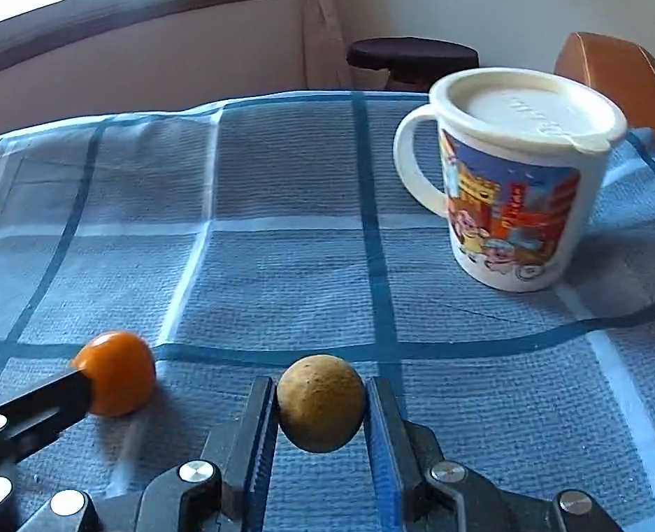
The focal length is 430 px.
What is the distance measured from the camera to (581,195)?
6.62 inches

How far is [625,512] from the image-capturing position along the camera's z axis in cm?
11.0

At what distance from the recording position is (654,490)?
0.361ft

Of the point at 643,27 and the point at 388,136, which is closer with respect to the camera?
the point at 388,136

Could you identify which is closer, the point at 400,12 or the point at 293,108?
the point at 293,108

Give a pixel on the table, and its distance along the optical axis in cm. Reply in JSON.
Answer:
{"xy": [241, 187], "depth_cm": 27.6}

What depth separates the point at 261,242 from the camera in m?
0.254

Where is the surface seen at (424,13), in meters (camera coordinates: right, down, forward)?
(0.523, -1.345, 1.962)

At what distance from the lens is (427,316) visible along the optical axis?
0.668 feet

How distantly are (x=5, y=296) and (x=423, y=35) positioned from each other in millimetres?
2336

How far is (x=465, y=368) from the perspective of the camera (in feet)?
0.581

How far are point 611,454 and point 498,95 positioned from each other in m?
0.180

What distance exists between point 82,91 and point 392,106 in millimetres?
1304

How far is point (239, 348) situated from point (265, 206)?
110mm

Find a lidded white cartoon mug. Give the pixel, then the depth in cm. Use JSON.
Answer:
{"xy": [518, 177], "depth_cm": 16.6}

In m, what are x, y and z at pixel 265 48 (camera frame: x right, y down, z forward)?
(-0.294, -1.051, 1.870)

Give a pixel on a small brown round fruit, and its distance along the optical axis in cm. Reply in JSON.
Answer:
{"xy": [321, 401], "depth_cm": 10.5}

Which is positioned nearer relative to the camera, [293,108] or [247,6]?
[293,108]

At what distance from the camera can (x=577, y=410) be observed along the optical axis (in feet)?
0.493

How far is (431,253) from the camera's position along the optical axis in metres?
0.244
